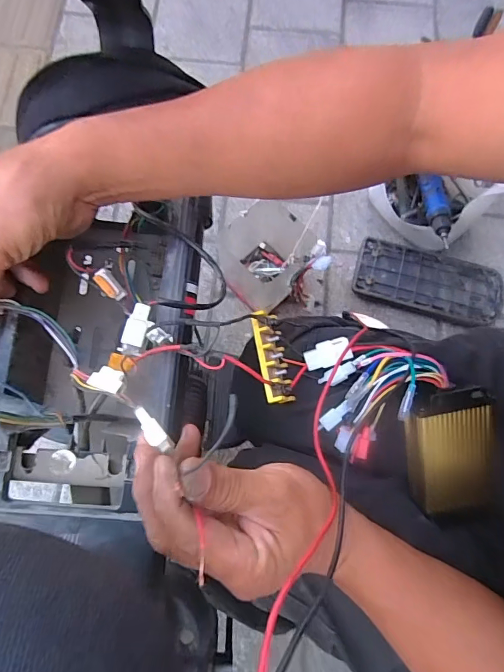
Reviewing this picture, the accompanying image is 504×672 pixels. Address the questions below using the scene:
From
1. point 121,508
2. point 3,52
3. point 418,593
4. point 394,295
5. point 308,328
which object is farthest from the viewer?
point 3,52

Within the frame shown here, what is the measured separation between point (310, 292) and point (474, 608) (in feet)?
2.131

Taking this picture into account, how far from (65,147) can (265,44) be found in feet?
3.332

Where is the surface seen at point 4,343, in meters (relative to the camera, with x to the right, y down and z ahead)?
(-0.188, 0.006, 0.319)

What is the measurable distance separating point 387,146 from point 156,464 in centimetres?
24.1

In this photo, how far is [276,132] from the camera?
26.0 cm

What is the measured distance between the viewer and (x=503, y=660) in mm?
272

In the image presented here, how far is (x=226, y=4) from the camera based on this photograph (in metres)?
1.041

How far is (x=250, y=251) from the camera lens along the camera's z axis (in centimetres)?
87.6

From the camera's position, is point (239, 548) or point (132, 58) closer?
point (239, 548)

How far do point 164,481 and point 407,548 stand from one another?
0.197 m

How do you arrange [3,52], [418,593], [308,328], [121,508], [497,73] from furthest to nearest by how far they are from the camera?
1. [3,52]
2. [308,328]
3. [121,508]
4. [418,593]
5. [497,73]

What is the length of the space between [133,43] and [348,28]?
99.4 centimetres

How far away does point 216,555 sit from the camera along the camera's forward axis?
229mm

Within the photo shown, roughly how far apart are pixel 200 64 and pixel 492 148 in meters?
0.972

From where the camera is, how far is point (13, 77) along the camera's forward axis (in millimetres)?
1024

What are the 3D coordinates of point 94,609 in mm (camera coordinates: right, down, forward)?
(-61, 105, 162)

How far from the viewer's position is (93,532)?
0.988 ft

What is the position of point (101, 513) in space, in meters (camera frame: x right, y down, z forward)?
(-0.110, 0.129, 0.307)

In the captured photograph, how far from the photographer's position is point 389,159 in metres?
0.279

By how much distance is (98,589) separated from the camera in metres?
0.171

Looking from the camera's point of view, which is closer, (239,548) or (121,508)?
(239,548)

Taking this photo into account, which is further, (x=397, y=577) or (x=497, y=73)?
(x=397, y=577)
